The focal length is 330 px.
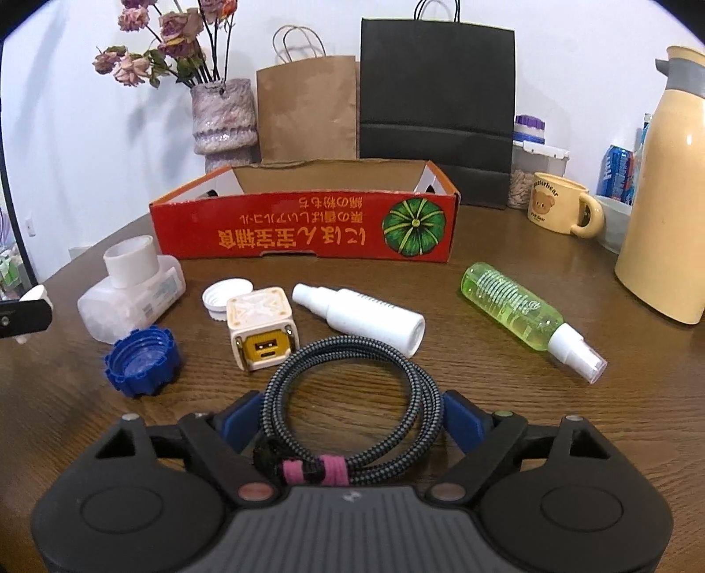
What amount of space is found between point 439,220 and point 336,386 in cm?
18.9

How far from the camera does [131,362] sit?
7.33 inches

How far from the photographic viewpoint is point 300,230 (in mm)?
307

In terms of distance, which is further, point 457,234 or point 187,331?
point 457,234

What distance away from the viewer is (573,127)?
467 millimetres

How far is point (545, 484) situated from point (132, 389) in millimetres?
205

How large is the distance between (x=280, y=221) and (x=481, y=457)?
11.20 inches

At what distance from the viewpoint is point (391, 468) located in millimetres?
114

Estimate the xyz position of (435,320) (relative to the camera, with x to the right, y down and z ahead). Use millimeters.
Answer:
(60, 2, 238)

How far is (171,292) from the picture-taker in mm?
246

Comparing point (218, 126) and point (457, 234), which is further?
point (218, 126)

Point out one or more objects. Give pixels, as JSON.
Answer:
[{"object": "braided cable coil", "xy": [353, 397]}]

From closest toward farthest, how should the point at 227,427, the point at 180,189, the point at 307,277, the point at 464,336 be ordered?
the point at 227,427 → the point at 464,336 → the point at 307,277 → the point at 180,189

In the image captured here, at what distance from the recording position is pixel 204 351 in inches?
8.26

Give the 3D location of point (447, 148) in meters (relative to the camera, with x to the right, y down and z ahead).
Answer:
(0.151, -0.275, 0.466)

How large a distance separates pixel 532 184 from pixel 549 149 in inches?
2.83

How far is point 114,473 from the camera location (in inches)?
1.98

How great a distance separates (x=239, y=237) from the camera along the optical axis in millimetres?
317
